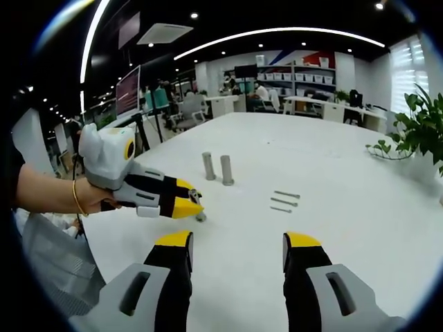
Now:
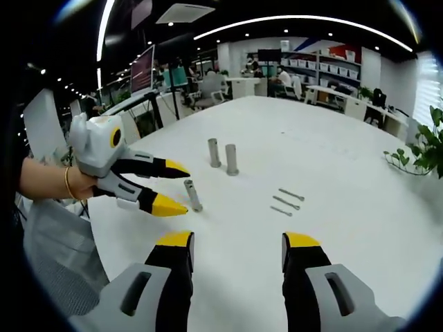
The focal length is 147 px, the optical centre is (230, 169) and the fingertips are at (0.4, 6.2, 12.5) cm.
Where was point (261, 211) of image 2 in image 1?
[260, 214]
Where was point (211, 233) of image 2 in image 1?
[213, 241]
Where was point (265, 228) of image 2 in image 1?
[265, 230]
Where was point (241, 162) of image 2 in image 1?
[235, 173]
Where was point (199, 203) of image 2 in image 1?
[203, 212]
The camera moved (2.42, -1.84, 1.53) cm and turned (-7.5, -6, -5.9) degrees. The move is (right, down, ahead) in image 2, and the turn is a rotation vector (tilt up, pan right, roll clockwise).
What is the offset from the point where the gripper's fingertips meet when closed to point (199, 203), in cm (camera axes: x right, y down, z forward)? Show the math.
Match in image 1: (203, 212)
Lens distortion: small
With the camera's turn undone = (203, 212) rotated by (7.5, 6, 5.9) degrees = (216, 189)
Parallax in x = 216 - 199 = 17 px
Pixels from centre = 216 - 230 = -14 px
Depth = (focal length · move right - pixels from centre · move ahead) / parallax = (147 · 2.42 - (-14) · 1.53) / 17 = (355.74 - (-21.42)) / 17 = 377.16 / 17 = 22.2 cm
Right of the camera ≈ -4.9 cm
Down from the camera ≈ 5.3 cm
Offset = (right, down, depth) - fingertips = (-4.9, 5.3, 22.2) - (0.4, 6.2, 12.5) = (-5.3, -0.9, 9.7) cm
Would the fingertips close on that exact spot? no
